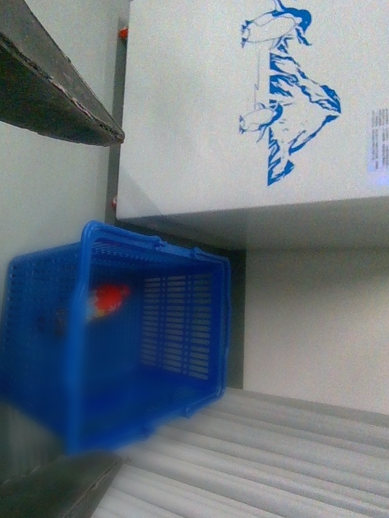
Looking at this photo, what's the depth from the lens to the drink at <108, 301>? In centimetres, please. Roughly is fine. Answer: approximately 77 centimeters
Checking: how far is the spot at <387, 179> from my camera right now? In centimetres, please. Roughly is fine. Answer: approximately 53 centimeters
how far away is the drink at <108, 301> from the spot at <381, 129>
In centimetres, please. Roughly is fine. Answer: approximately 58 centimeters
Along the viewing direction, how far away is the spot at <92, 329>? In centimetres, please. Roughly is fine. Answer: approximately 80 centimeters
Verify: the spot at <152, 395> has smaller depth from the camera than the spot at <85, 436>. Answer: no
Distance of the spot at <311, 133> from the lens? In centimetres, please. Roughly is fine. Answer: approximately 58 centimeters
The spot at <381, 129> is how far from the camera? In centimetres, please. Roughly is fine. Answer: approximately 53 centimeters
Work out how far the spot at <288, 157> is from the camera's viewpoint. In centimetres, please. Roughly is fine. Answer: approximately 60 centimeters
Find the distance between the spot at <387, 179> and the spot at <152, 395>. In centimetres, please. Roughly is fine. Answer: approximately 56 centimeters
